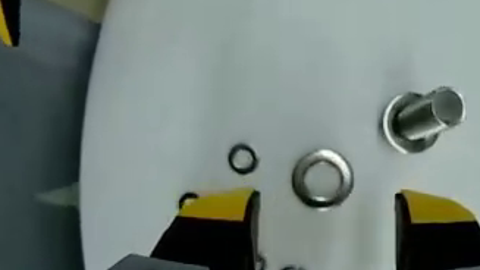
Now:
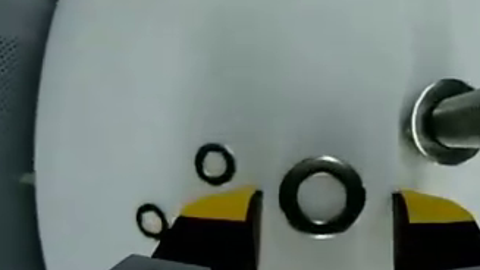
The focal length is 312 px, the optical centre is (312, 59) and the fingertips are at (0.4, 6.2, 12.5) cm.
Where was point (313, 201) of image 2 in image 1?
[316, 183]
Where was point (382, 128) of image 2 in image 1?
[362, 128]
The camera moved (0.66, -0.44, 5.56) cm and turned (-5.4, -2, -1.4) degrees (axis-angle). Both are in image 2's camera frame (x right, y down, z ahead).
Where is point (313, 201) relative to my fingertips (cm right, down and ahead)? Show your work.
Match in image 1: (316, 183)
Lens distortion: noticeable, but triangulation still works here
With the camera's turn undone = (316, 183) rotated by (5.4, 2, 1.4) degrees = (324, 150)
Parallax in y = 150 - 201 = -51 px
Pixels from centre = 150 - 59 = 91 px
Depth = (focal length * move down - pixels from centre * move ahead) / parallax = (312 * (-0.44) - 91 * 5.56) / (-51) = (-137.28 - 505.96) / (-51) = -643.24 / (-51) = 12.6 cm
Right of the camera ~ 0.0 cm
Down from the camera ~ 6.2 cm
From the fingertips = (right, down, depth) - fingertips = (0.0, 6.2, 12.6) - (0.4, 6.2, 12.5) = (-0.4, 0.0, 0.1) cm
Is that point where the fingertips would close? yes
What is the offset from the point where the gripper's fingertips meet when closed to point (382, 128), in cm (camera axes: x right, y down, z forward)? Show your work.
Match in image 1: (362, 128)
Lens distortion: small
With the camera's turn undone = (362, 128) rotated by (5.4, 2, 1.4) degrees = (371, 99)
Parallax in y = 99 - 128 = -29 px
Pixels from centre = 99 - 59 = 40 px
Depth = (focal length * move down - pixels from centre * move ahead) / parallax = (312 * (-0.44) - 40 * 5.56) / (-29) = (-137.28 - 222.4) / (-29) = -359.68 / (-29) = 12.4 cm
Right of the camera = (x - centre x) * depth / focal length = (382 - 312) * 12.4 / 312 = 2.8 cm
Down from the camera = (y - centre y) * depth / focal length = (128 - 59) * 12.4 / 312 = 2.7 cm
From the fingertips = (right, down, depth) - fingertips = (2.8, 2.7, 12.4) - (0.4, 6.2, 12.5) = (2.4, -3.5, -0.1) cm
Is that point where the fingertips would close? no
